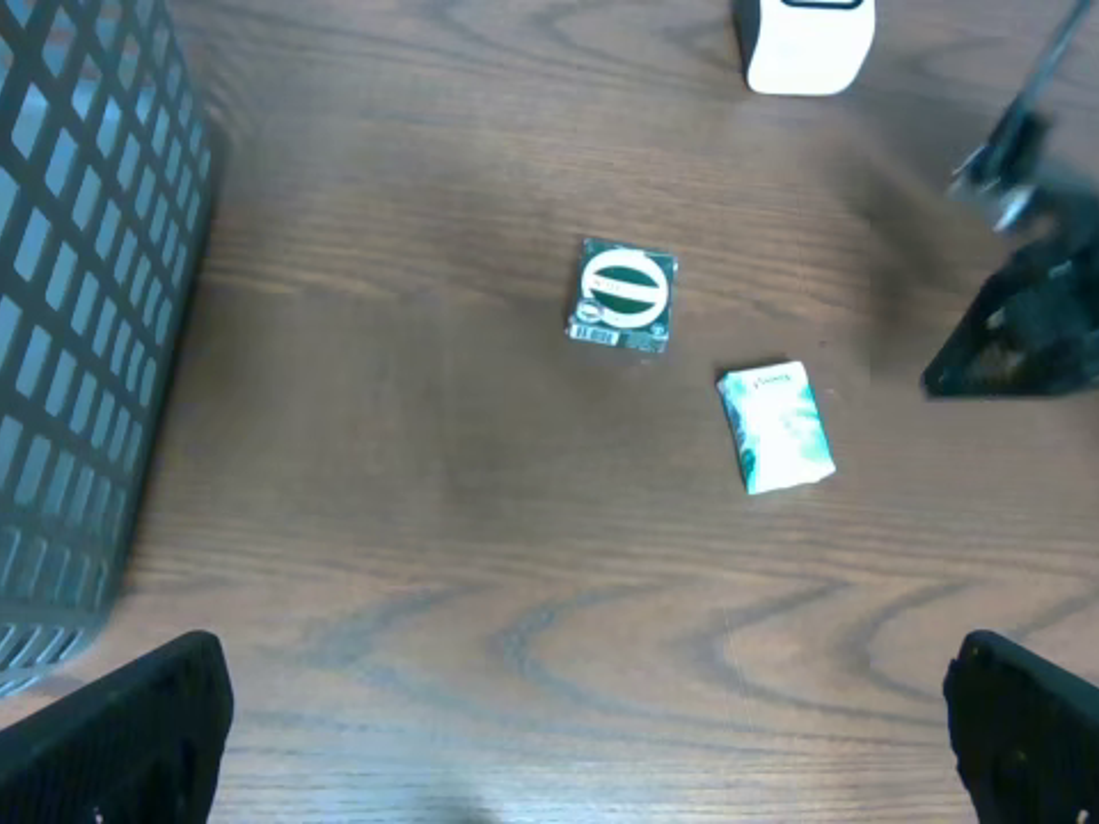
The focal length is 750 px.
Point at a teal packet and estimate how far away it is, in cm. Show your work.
Location: (768, 397)
Edges: (760, 370), (793, 486)
Span in the image = √((793 - 760)² + (486 - 370)²) = 121 px
Real span ≈ 7.7 cm
Distance from the camera = focal length × real span / span in the image = 750 × 7.7 / 121 = 47.7 cm
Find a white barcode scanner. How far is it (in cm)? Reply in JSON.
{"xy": [802, 35], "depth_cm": 53.7}
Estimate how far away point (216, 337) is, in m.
0.46
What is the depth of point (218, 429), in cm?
43.8
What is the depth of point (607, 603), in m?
0.43
